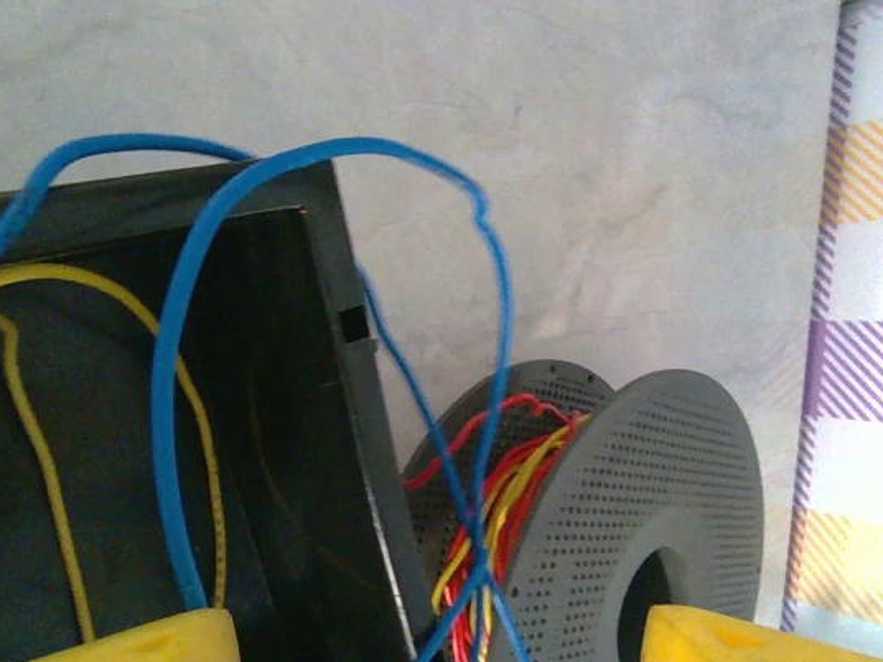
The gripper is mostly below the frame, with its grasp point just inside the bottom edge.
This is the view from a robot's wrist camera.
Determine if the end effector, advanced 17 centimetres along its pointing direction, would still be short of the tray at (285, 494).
No.
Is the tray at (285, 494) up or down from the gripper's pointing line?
Move down.
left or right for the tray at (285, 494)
That's left.
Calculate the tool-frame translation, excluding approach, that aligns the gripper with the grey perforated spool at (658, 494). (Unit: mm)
You'd move 87 millimetres right and 72 millimetres down.
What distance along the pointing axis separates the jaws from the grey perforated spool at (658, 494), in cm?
14 centimetres ahead.
